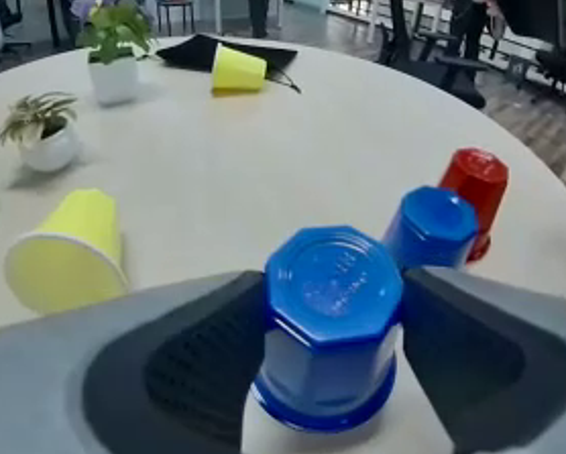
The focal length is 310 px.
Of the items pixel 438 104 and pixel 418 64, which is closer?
pixel 438 104

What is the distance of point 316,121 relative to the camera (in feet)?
1.29

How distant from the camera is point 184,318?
0.237ft

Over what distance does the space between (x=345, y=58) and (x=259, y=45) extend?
203 mm

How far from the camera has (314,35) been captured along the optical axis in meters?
3.35

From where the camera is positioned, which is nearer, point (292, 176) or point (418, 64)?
point (292, 176)

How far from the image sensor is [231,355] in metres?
0.09

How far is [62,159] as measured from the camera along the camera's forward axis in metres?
0.28

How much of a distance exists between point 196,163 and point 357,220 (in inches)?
6.87

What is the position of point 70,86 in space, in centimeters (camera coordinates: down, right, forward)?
(-20.6, -36.8, 44.1)

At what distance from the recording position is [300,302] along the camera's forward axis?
0.329 feet

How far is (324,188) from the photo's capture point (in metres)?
0.30

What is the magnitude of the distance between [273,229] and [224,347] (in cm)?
18.0

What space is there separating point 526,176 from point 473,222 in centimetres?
24.7

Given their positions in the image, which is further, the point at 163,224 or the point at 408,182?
the point at 408,182

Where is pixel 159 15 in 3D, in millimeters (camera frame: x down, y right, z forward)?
(-2545, -1695, 3220)

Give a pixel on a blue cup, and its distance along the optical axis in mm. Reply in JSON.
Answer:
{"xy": [332, 310], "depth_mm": 98}

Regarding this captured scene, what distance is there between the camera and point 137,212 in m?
0.27
